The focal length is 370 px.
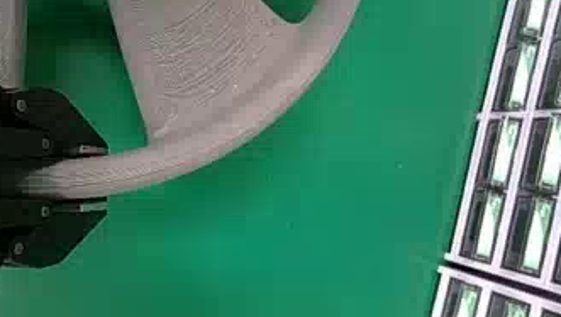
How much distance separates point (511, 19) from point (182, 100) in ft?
1.39

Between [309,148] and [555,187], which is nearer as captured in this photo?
[309,148]

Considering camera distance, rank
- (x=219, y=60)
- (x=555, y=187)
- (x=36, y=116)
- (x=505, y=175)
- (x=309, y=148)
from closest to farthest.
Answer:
1. (x=36, y=116)
2. (x=219, y=60)
3. (x=309, y=148)
4. (x=555, y=187)
5. (x=505, y=175)

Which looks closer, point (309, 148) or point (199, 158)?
point (199, 158)

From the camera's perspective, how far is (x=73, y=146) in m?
0.12

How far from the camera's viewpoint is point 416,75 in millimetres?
371

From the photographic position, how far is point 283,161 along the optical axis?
28.6 centimetres

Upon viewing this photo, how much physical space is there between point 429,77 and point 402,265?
191 mm

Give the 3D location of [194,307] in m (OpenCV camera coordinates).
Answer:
(-0.061, 0.105, 0.248)

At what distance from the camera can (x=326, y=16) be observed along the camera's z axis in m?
0.18

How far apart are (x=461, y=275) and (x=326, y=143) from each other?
0.22 meters

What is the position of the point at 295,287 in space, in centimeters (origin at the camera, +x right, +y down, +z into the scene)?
(1.2, 10.6, 29.8)

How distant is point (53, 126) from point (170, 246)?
0.14 meters

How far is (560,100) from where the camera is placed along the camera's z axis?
0.37 metres

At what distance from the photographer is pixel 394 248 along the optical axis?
365mm

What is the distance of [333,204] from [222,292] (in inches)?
4.68

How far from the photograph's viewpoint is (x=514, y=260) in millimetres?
359

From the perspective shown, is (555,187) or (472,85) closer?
(555,187)

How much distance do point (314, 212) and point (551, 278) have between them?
0.729ft

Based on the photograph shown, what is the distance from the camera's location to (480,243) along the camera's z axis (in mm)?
387

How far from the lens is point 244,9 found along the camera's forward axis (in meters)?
0.17

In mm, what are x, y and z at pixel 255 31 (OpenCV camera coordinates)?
(-12, -58, 169)

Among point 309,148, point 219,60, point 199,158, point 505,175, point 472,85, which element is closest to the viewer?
point 199,158
